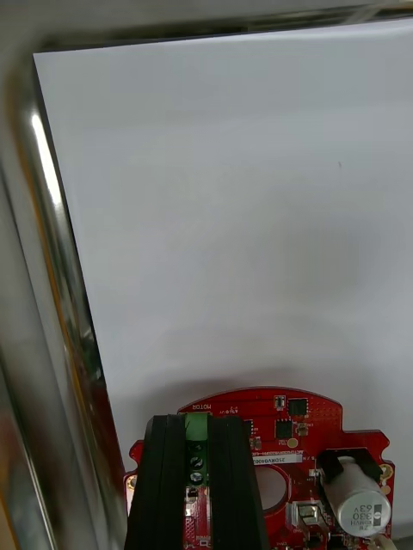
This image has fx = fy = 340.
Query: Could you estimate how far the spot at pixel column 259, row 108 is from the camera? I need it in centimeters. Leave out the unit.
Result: 11.0
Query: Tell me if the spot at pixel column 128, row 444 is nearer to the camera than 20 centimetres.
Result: yes
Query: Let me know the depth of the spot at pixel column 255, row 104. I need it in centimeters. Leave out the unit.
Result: 11.0
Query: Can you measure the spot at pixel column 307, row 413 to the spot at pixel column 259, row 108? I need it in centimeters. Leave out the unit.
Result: 10.8
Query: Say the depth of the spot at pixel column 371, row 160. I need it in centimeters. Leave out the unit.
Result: 11.7
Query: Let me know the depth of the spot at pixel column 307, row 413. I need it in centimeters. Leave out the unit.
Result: 12.3
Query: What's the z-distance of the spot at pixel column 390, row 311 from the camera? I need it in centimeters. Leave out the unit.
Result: 12.9
